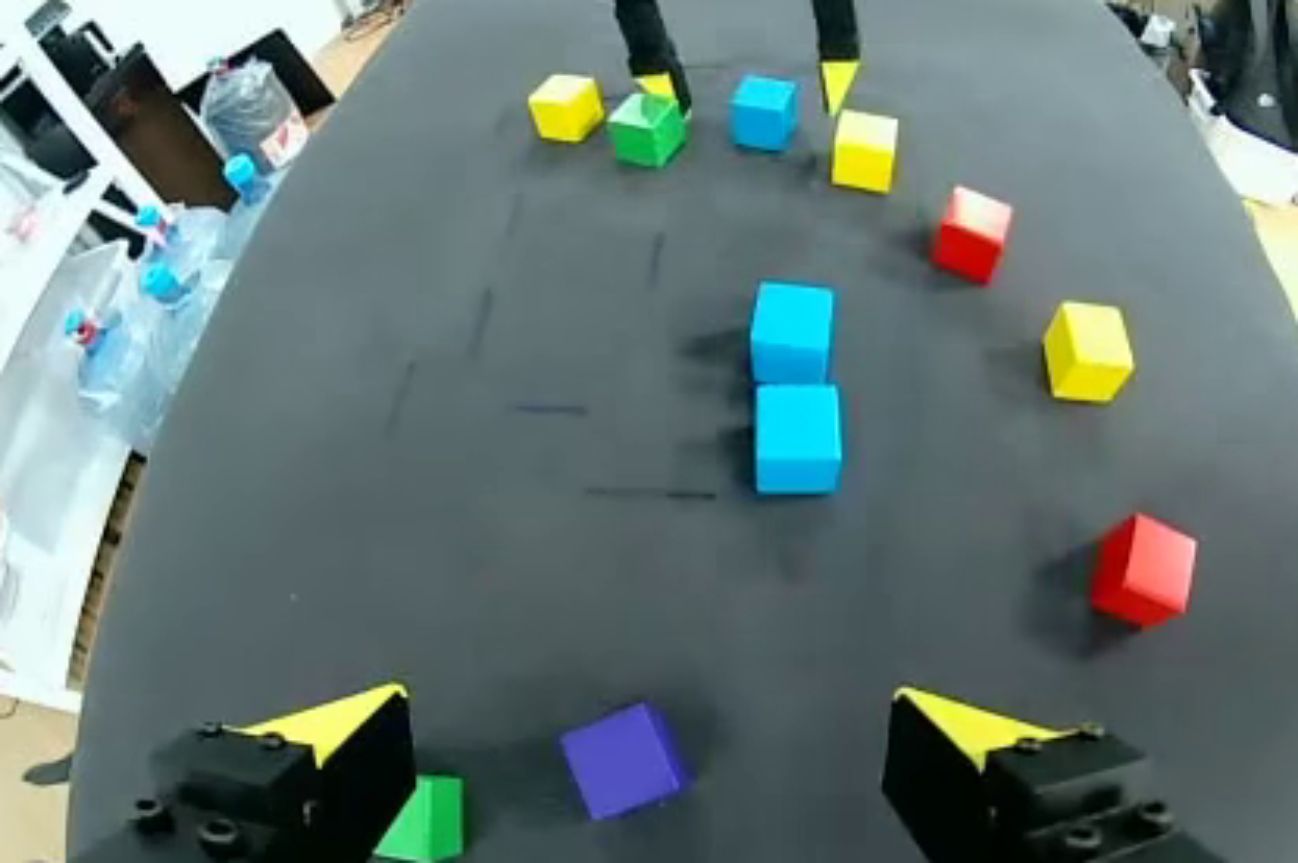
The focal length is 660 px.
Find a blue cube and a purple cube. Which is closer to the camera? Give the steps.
Blue cube: pixel (799, 451), depth ≈ 22.3 cm
Purple cube: pixel (627, 764), depth ≈ 18.8 cm
Comparison: 18.8 < 22.3
Closer: purple cube
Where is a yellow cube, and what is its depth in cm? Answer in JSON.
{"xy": [1093, 364], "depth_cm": 21.9}
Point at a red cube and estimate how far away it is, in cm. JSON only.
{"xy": [1140, 586], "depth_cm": 17.9}
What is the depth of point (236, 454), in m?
0.307
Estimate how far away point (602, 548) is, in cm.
25.2
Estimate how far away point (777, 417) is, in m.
0.230
